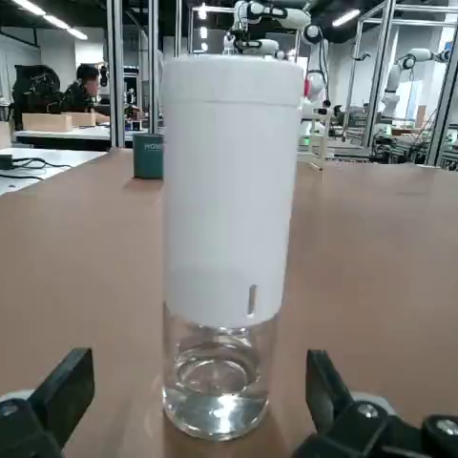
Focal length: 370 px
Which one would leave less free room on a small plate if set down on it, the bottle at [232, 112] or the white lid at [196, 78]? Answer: the bottle
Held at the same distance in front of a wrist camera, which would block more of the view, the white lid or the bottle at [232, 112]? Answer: the bottle
